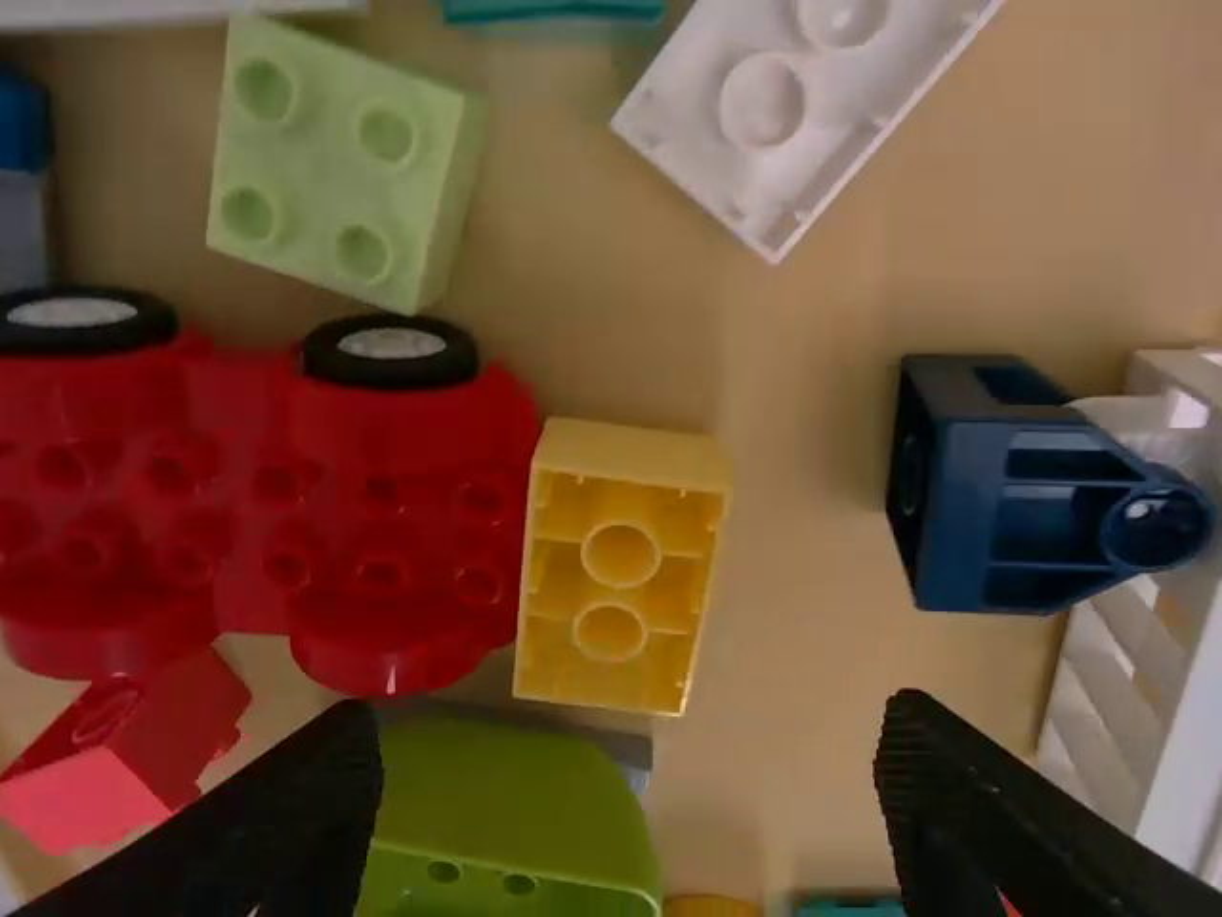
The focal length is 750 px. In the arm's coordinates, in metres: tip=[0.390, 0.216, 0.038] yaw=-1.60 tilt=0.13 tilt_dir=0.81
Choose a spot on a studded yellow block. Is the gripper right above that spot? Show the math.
Studded yellow block: at (625, 514)
Where the gripper would land: (649, 593)
Error right in the image ≈ -0.004 m
Error up in the image ≈ 0.016 m
Image right, in the arm's axes = (cos(yaw), sin(yaw)) = (cos(-1.60), sin(-1.60)) = (-0.029, -1.000)
Image up, in the arm's axes = (-sin(yaw), cos(yaw)) = (1.000, -0.029)
Move = error right × image right + error up × image up = -0.004 × (-0.029, -1.000) + 0.016 × (1.000, -0.029) = (0.016, 0.004) m
New position = tip + move = (0.390, 0.216) + (0.016, 0.004) = (0.406, 0.220) m
Distance to move = √(0.016² + 0.004²) = 0.016 m
Lined up (within 0.02 m)? 0.016 < 0.02, so yes
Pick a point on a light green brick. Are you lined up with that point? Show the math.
Light green brick: at (346, 167)
Where the gripper would land: (649, 593)
Error right in the image ≈ -0.042 m
Error up in the image ≈ 0.068 m
Image right, in the arm's axes = (cos(yaw), sin(yaw)) = (cos(-1.60), sin(-1.60)) = (-0.029, -1.000)
Image up, in the arm's axes = (-sin(yaw), cos(yaw)) = (1.000, -0.029)
Move = error right × image right + error up × image up = -0.042 × (-0.029, -1.000) + 0.068 × (1.000, -0.029) = (0.069, 0.040) m
New position = tip + move = (0.390, 0.216) + (0.069, 0.040) = (0.459, 0.256) m
Distance to move = √(0.069² + 0.040²) = 0.080 m
Lined up (within 0.02 m)? 0.080 ≥ 0.02, so no
